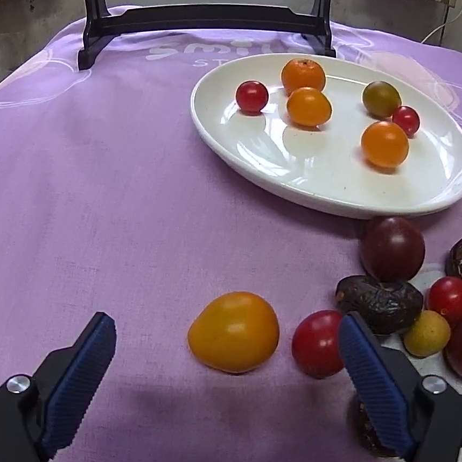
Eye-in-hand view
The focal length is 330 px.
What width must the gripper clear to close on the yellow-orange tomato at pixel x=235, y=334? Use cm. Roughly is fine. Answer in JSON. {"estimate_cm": 4}
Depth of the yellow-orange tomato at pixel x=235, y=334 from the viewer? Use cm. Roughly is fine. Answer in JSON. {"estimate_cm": 14}
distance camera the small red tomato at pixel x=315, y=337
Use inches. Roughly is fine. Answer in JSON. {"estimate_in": 6}
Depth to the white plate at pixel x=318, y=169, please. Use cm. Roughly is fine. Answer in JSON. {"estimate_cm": 24}
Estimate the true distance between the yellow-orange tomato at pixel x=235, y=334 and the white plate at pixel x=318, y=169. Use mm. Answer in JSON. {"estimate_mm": 155}
